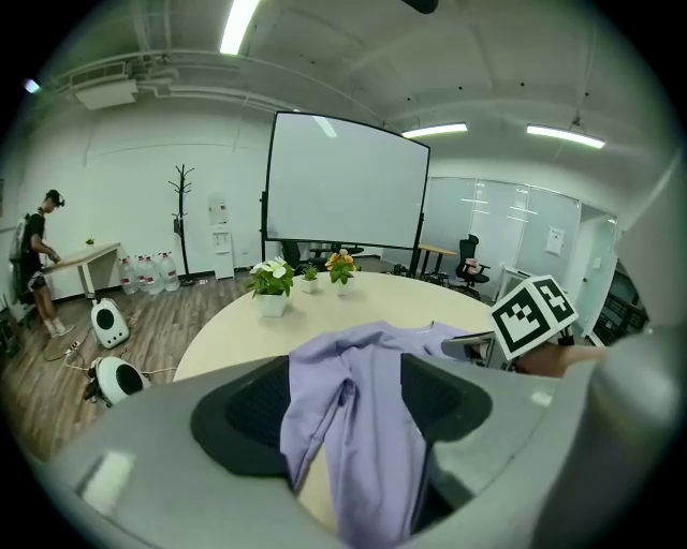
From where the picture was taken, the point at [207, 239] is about 2.00 m away.
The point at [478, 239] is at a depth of 2.52 m.
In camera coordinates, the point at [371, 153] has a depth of 0.97 m.
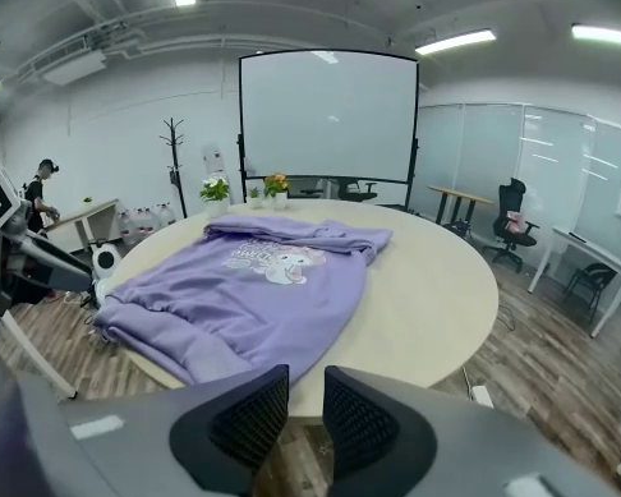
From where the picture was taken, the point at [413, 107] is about 1.09 m away.
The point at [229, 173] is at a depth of 2.86 m.
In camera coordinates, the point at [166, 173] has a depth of 2.45 m.
